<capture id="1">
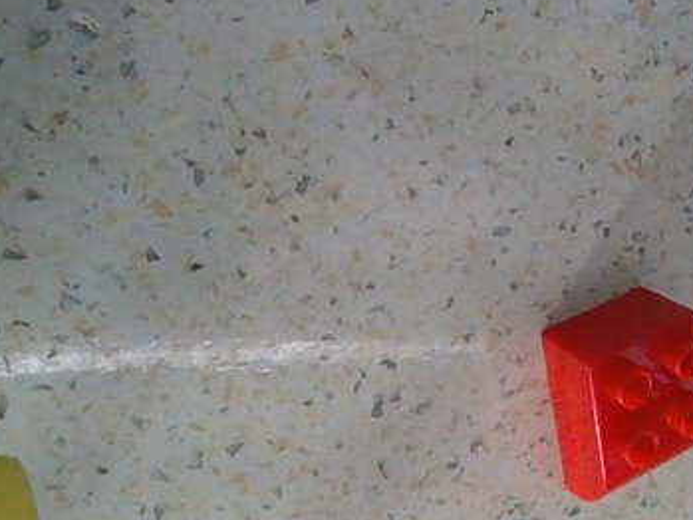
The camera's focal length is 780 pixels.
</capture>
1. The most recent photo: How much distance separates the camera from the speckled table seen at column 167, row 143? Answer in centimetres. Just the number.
14.0
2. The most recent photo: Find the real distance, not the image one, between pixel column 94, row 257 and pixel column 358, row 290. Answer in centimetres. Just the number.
5.2
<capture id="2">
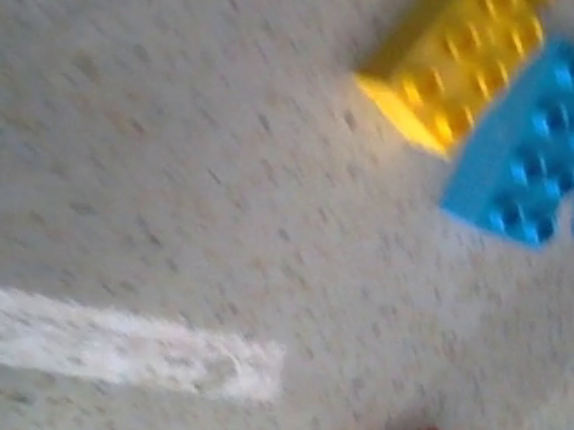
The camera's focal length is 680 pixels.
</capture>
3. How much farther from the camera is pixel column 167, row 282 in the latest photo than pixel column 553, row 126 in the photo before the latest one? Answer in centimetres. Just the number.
2.9
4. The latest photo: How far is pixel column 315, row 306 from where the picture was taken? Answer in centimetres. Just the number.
22.2
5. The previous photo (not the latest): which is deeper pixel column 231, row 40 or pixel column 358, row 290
pixel column 358, row 290
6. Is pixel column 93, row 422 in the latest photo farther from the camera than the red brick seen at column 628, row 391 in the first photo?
yes
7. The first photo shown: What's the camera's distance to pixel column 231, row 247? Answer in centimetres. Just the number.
15.0
